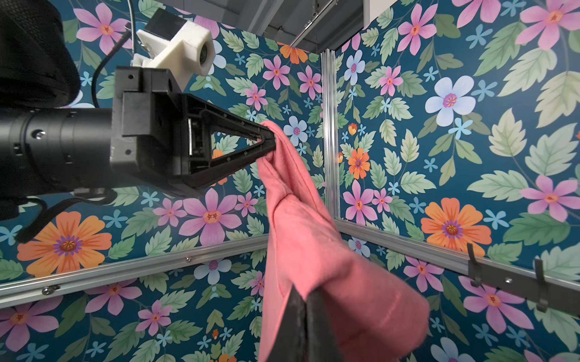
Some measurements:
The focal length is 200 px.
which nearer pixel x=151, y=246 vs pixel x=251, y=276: Pixel x=151, y=246.
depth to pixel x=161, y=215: 0.46 meters.
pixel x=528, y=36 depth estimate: 0.31 meters.
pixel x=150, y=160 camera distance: 0.13 meters.
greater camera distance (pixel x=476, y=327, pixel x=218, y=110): Pixel x=476, y=327.
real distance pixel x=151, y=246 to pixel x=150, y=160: 0.43 meters.
